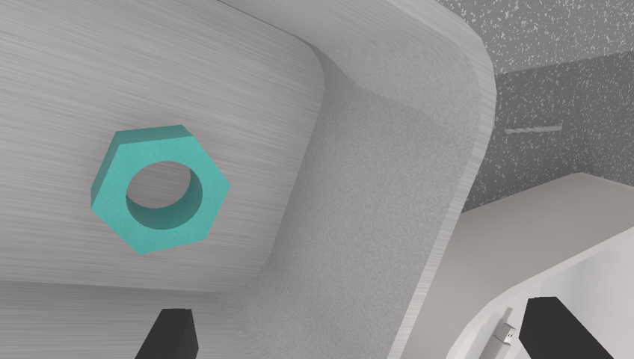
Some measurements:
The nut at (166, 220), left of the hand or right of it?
Left
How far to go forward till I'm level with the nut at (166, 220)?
0.059 metres
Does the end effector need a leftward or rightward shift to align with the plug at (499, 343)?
Right
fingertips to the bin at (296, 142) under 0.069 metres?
No
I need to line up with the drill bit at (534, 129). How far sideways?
Right 0.130 metres
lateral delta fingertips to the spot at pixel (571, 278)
Right 0.205 metres
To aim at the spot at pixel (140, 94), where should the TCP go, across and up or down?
Left 0.069 metres, up 0.035 metres
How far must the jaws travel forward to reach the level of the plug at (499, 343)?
0.146 metres
